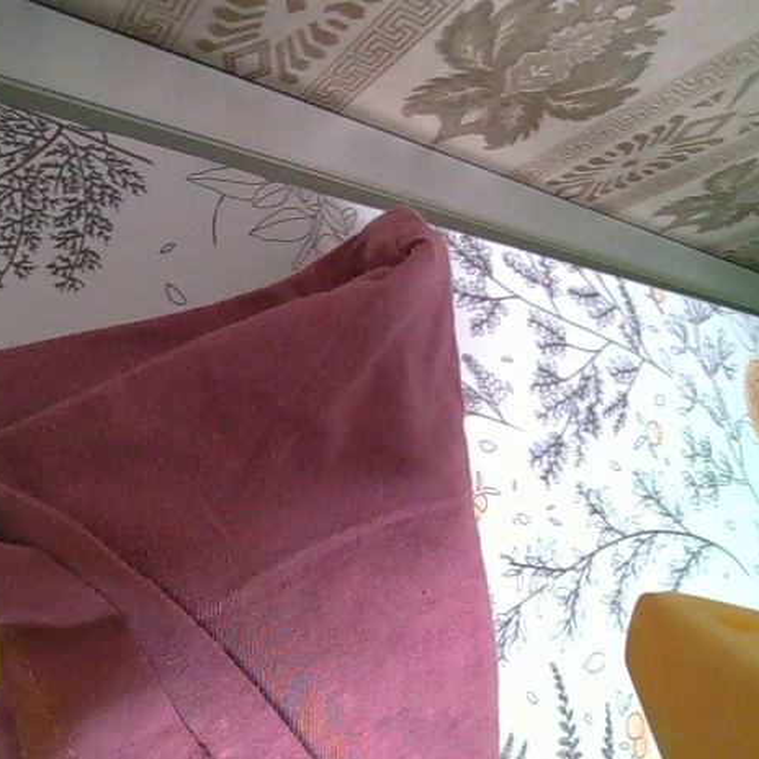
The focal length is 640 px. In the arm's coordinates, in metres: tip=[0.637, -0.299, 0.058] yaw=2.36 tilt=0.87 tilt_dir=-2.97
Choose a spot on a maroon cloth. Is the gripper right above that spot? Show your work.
Maroon cloth: pixel (202, 511)
Going straight down, the gripper lands at: (240, 613)
Gap right in the image ≈ -0.008 m
Gap up in the image ≈ 0.018 m
Image right, in the arm's axes = (cos(yaw), sin(yaw)) = (cos(2.36), sin(2.36)) = (-0.710, 0.704)
Image up, in the arm's axes = (-sin(yaw), cos(yaw)) = (-0.704, -0.710)
Move = gap right × image right + gap up × image up = -0.008 × (-0.710, 0.704) + 0.018 × (-0.704, -0.710) = (-0.007, -0.018) m
New position = tip + move = (0.637, -0.299) + (-0.007, -0.018) = (0.630, -0.317) m
Length of the move = √((-0.007)² + (-0.018)²) = 0.019 m
Lined up (within 0.02 m)? 0.019 < 0.02, so yes
